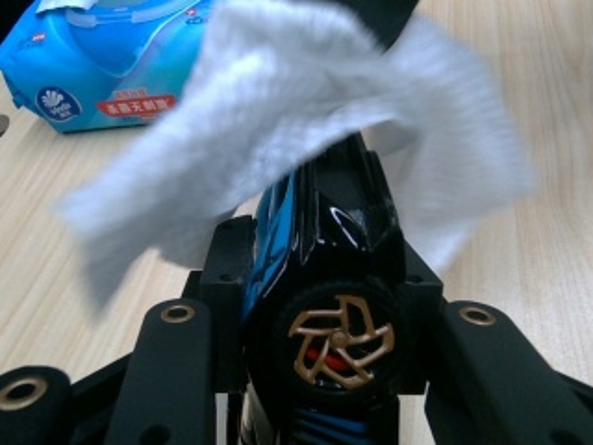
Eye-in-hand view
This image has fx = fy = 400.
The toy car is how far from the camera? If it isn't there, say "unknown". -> approximately 2.8 inches
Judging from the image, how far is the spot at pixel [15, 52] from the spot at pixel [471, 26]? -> approximately 12.5 inches
